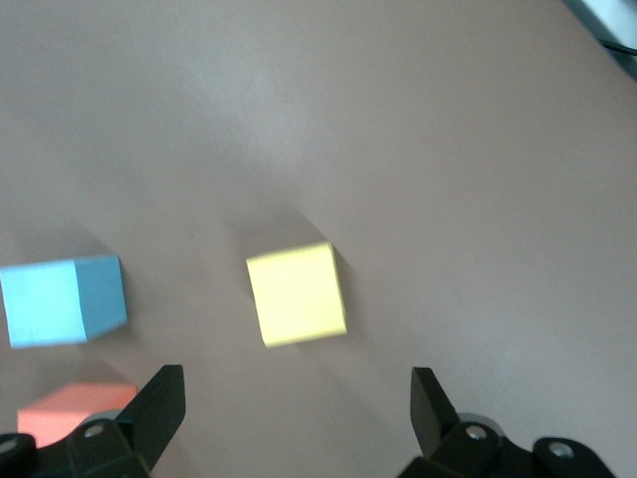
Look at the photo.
In image pixel coordinates, with x growing rightward, does the orange block at column 52, row 417 have a larger x value than the yellow block at column 295, row 281? Return JSON. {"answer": "no"}
True or false: from the camera, it is false that the yellow block at column 295, row 281 is right of the light blue block at column 67, row 301? Return JSON. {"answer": "false"}
